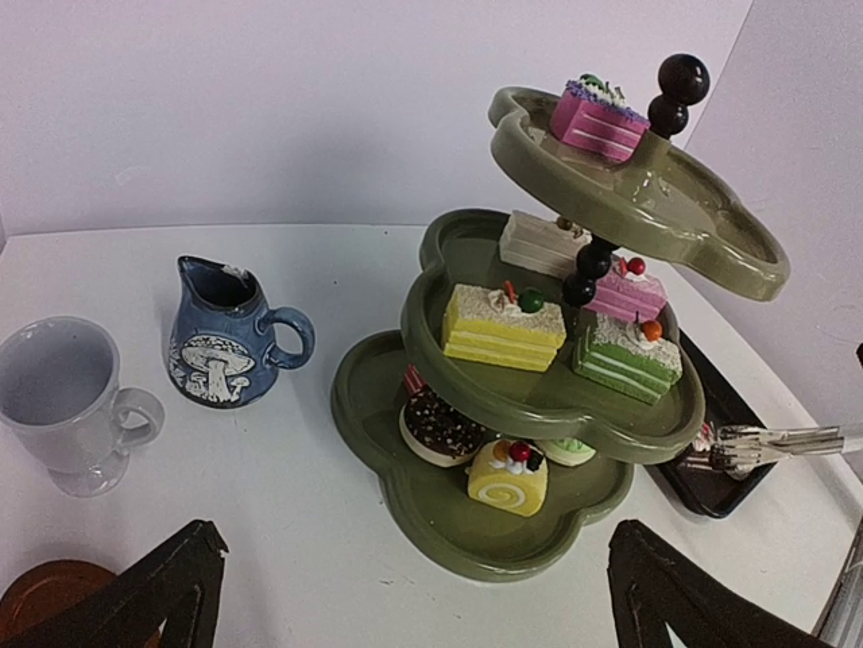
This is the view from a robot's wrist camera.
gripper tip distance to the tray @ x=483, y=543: 24.0cm
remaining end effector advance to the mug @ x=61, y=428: 7.8cm
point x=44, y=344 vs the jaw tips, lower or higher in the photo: higher
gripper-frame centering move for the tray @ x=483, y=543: 4.6cm right and 18.8cm down
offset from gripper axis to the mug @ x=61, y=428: 18.3cm left and 4.2cm down
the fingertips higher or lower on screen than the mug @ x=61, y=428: lower
